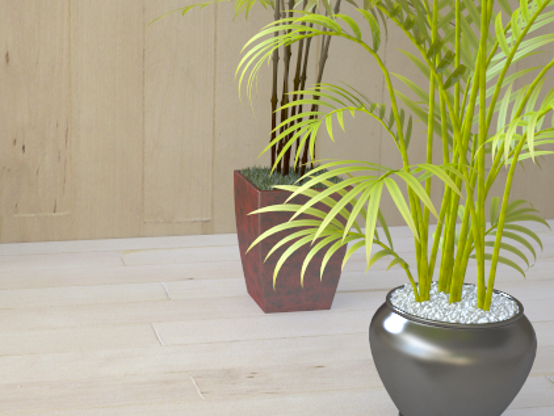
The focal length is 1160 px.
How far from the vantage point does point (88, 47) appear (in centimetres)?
277

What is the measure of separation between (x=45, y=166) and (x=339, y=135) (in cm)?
76

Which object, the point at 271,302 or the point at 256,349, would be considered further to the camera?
the point at 271,302

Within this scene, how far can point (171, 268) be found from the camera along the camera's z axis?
2.68 meters

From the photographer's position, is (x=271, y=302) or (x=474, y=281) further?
(x=474, y=281)

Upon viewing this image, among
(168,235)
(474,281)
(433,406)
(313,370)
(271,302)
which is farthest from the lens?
(168,235)

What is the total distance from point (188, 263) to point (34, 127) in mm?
502

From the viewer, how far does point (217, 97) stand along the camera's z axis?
2.89 m

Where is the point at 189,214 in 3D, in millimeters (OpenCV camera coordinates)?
(-223, 17, 2947)

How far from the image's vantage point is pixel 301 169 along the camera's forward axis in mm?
2361

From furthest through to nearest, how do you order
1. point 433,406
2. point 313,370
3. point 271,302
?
point 271,302 → point 313,370 → point 433,406

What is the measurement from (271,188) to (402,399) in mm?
629

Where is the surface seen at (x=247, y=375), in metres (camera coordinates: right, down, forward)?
(-0.05, 0.30, 2.07)

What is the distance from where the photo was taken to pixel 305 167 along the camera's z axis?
236cm

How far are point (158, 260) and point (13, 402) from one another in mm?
856

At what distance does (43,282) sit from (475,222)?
1117mm

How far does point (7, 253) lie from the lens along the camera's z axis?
8.99 ft

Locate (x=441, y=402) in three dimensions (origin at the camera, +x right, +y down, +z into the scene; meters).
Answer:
(0.25, 0.29, 1.78)

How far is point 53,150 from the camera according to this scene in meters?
2.81

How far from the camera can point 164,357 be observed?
84.2 inches

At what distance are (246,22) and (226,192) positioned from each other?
1.41ft

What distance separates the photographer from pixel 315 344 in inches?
88.1

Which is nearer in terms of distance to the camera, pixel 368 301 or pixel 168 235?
pixel 368 301
